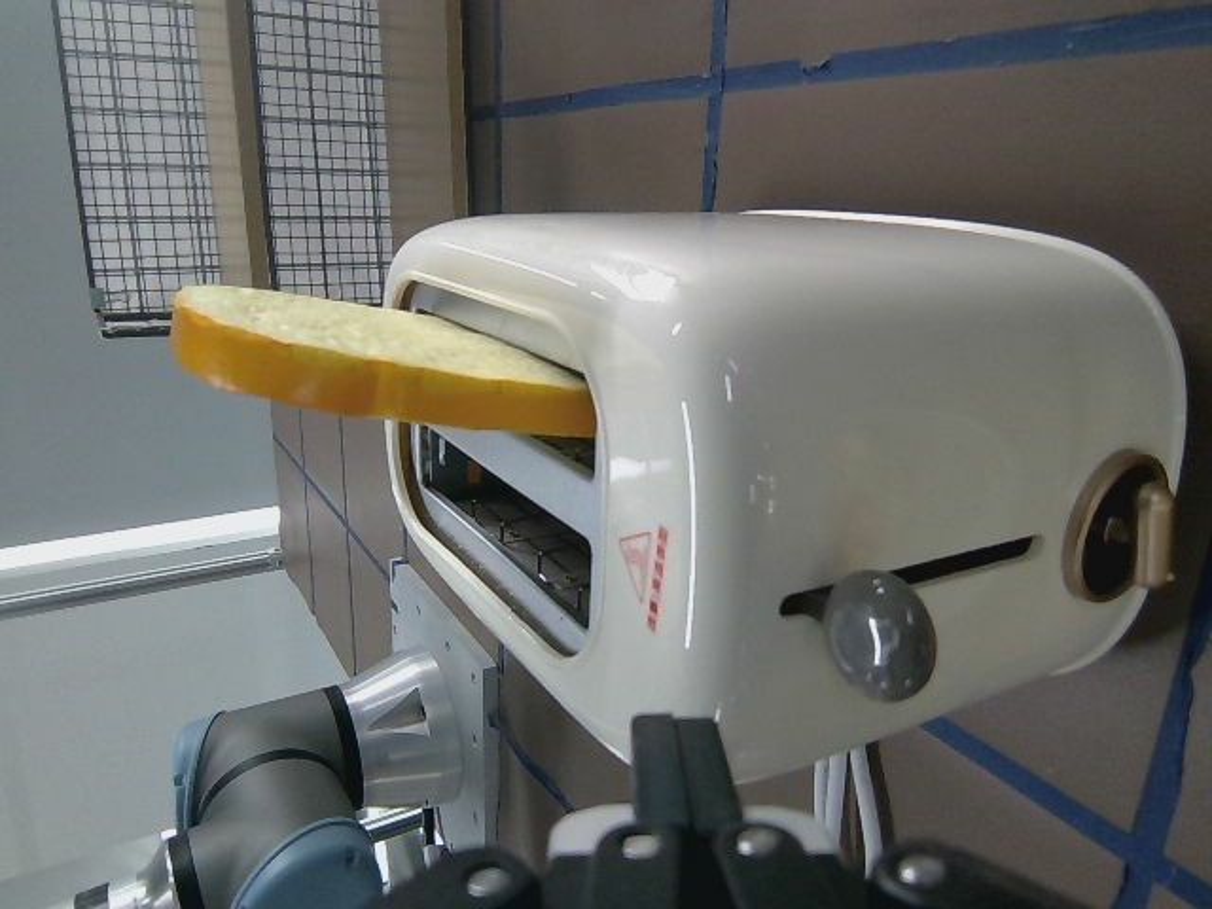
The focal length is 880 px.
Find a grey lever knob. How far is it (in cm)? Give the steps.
Position in the image: (877, 620)
Endpoints: (855, 572), (905, 697)
Size in the image = sqrt((905 - 855)^2 + (697 - 572)^2) = 135 px
Physical size ≈ 2.5 cm
Distance from the camera = focal length * physical size / size in the image = 880 * 2.5 / 135 = 16.3 cm
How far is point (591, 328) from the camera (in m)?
0.193
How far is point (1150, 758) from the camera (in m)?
0.263
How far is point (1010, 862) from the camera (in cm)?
31.2
